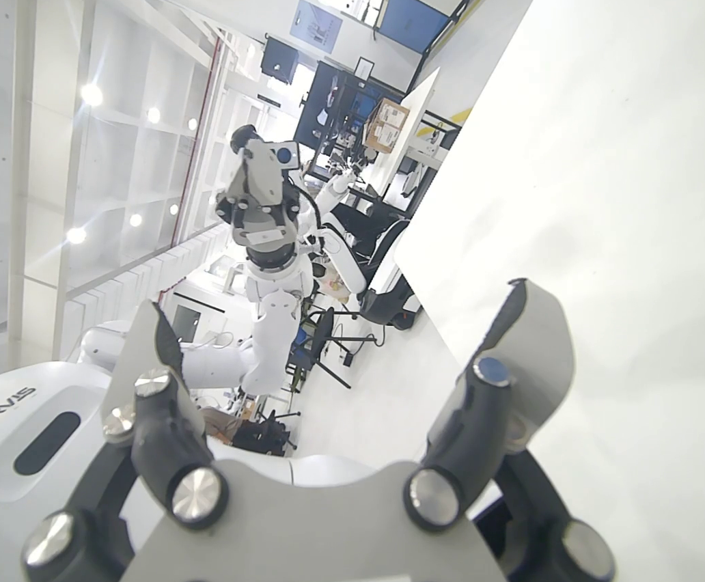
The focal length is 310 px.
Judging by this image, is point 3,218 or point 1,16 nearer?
point 1,16

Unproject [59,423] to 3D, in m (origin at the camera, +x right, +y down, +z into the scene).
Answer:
(-0.310, 0.138, 0.317)

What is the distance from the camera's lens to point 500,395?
73 mm

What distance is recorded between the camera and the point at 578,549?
0.067 metres

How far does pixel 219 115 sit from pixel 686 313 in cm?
582.1

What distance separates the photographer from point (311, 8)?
3511mm

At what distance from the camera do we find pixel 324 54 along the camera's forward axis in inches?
144.27

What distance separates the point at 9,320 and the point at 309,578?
498.3cm

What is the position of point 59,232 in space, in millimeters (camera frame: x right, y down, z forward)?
(-3126, -628, 3115)

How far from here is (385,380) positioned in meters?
2.254

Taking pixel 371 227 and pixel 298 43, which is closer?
pixel 371 227

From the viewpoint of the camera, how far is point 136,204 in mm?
4165

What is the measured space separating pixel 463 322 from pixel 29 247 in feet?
14.918

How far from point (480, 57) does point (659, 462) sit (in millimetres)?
3174

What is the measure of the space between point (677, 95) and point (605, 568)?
30.4 centimetres

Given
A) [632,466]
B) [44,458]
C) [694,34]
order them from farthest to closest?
1. [44,458]
2. [694,34]
3. [632,466]

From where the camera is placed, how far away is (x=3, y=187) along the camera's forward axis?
288.6cm

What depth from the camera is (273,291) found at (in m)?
0.426

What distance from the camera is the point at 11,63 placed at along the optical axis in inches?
100.38

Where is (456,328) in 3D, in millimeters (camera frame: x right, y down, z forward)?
(125, 45, 374)

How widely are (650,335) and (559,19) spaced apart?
0.436 m

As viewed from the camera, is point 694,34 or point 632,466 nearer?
point 632,466

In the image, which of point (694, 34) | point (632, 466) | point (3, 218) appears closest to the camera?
point (632, 466)
